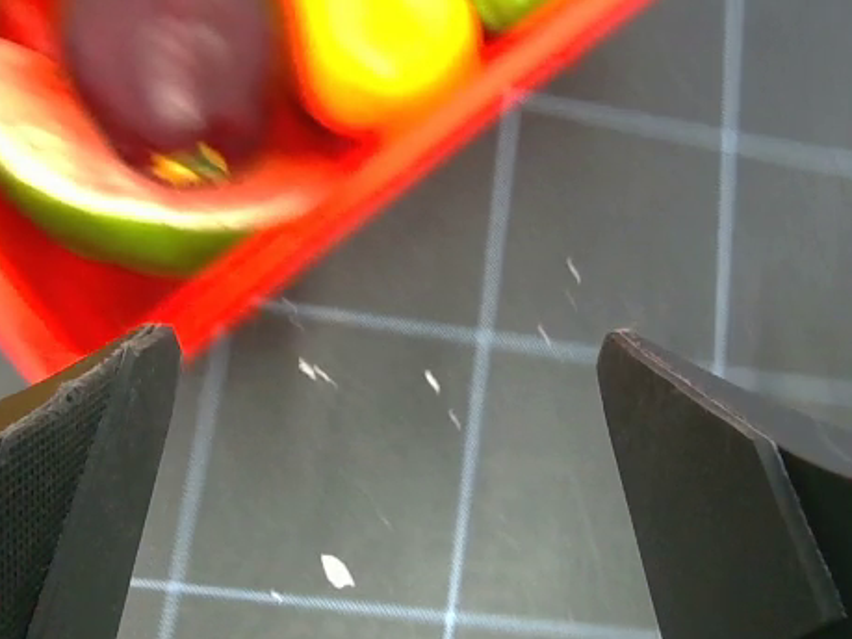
### If a vertical crop line were drawn between the dark red fruit at (173,23) and the orange at (385,28), which side, left or right, should you keep to retain the dark red fruit at (173,23)?
[A] right
[B] left
B

### If this photo were flipped vertically, which side would the dark red fruit at (173,23) be on, right or left?
[A] left
[B] right
A

